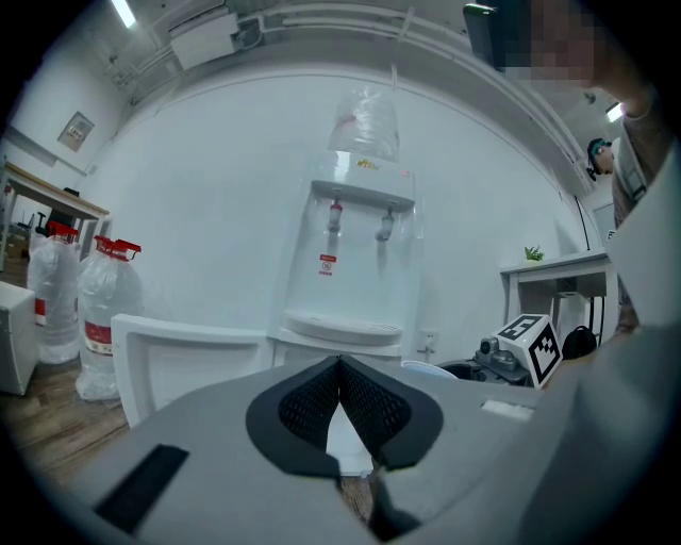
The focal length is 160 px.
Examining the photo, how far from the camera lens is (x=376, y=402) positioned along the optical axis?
0.209 feet

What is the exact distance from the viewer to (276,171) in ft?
1.77

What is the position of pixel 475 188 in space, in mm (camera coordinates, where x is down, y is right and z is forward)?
(-493, 793, 713)

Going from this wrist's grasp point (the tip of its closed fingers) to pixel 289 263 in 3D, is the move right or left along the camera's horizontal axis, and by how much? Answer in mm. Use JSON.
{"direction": "left", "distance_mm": 107}

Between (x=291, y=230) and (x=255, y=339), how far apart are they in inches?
8.99

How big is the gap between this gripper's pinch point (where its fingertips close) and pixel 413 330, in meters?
0.25

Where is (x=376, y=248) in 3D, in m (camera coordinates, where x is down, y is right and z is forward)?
(-0.055, 0.081, 0.354)

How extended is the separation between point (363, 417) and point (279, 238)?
49.9cm

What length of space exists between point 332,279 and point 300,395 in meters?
0.28

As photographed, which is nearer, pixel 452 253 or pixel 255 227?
pixel 255 227

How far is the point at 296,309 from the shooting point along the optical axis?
0.31 metres

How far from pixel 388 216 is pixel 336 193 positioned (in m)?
0.14

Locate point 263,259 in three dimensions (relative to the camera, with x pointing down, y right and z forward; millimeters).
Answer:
(-42, -238, 468)

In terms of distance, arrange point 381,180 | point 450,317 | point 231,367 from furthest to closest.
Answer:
point 450,317, point 381,180, point 231,367

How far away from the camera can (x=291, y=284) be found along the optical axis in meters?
0.31

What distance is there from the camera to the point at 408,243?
1.125 feet

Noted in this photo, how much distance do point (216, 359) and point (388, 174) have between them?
0.56 metres

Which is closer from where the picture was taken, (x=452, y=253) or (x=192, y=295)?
(x=192, y=295)

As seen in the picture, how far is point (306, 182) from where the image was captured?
1.085ft

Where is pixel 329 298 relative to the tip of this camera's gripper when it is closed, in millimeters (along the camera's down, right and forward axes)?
(1, -31, 221)

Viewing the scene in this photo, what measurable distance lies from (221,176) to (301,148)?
1.220ft

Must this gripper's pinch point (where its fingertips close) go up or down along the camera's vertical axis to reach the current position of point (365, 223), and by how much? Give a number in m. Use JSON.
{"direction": "up", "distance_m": 0.169}

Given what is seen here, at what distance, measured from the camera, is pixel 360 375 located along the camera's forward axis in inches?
3.11

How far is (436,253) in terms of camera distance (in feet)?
2.11

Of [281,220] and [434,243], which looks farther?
[434,243]

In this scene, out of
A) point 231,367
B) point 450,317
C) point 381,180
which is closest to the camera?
point 231,367

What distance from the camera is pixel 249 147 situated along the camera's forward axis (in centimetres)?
55.4
